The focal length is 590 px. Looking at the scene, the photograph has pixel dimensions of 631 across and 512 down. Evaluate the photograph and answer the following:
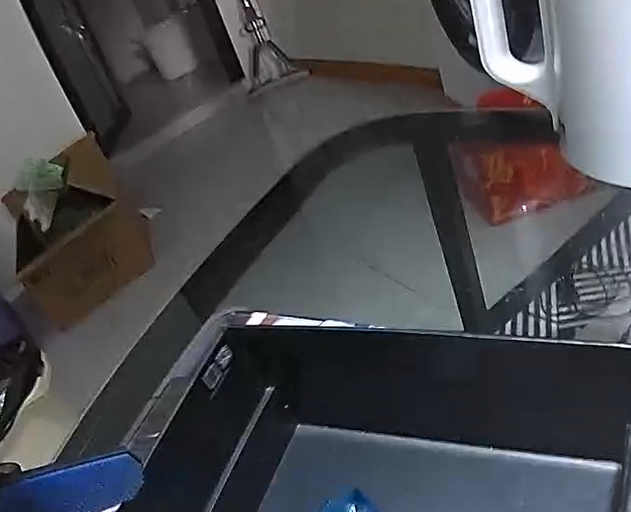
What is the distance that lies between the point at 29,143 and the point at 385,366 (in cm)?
167.6

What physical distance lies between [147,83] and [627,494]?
3.640 m

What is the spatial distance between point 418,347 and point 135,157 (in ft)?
7.834

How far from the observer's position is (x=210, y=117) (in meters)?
2.444

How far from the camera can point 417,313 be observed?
13.00 inches

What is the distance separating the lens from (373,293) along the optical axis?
0.362 m

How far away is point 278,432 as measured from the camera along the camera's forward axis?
272mm

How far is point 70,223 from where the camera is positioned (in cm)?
141.1

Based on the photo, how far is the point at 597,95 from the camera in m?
0.347

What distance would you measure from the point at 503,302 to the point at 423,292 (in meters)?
0.051

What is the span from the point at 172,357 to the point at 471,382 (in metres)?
0.260

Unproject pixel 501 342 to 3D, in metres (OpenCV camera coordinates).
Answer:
(0.063, 0.029, 0.190)

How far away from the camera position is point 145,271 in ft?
5.071

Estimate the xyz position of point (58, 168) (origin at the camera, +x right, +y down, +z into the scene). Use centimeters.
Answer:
(-68.2, -26.7, 143.7)

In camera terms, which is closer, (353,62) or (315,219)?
(315,219)

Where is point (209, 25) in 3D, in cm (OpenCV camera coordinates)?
(-50.4, -102.3, 240.3)

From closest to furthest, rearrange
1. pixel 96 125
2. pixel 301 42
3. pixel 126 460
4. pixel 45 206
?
pixel 126 460 < pixel 45 206 < pixel 301 42 < pixel 96 125

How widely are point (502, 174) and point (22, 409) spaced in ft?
2.293

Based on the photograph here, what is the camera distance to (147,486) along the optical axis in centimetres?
20.6

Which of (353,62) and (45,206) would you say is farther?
(353,62)

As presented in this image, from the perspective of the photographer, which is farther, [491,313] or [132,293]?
[132,293]

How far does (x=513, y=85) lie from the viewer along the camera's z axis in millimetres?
421

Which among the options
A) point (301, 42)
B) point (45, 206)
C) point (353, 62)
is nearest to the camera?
point (45, 206)
